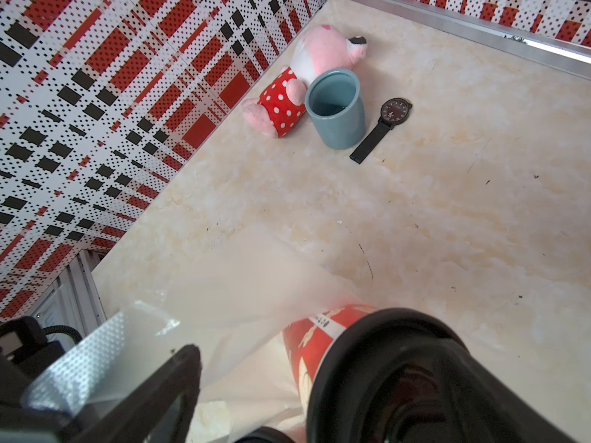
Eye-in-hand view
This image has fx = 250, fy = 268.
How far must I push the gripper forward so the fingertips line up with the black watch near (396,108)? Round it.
about 0.34 m
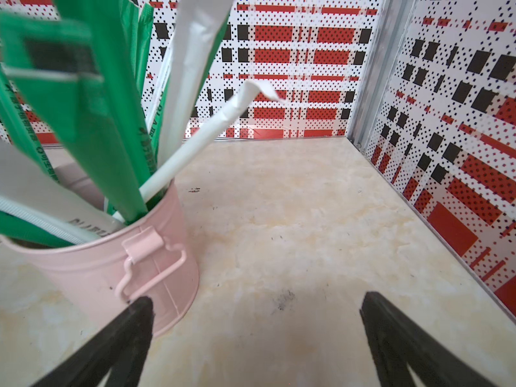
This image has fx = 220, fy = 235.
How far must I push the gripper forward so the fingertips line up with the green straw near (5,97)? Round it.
about 0.07 m
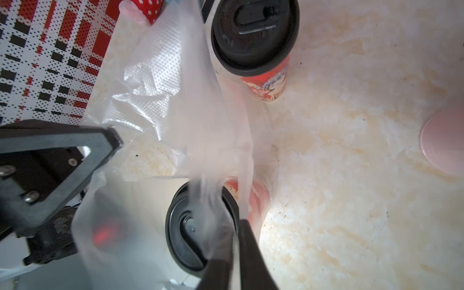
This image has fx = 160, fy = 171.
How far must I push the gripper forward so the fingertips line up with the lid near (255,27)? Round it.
about 0.11 m
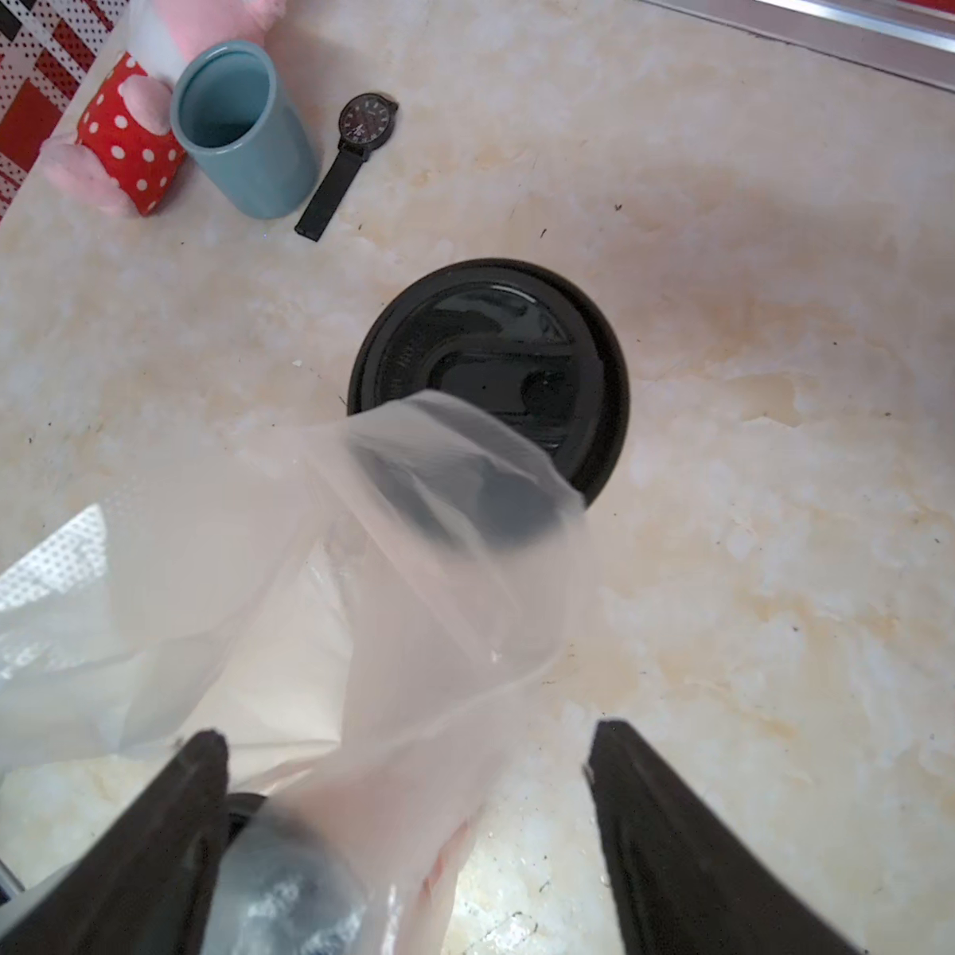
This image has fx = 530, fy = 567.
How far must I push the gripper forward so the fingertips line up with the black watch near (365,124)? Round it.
about 0.39 m
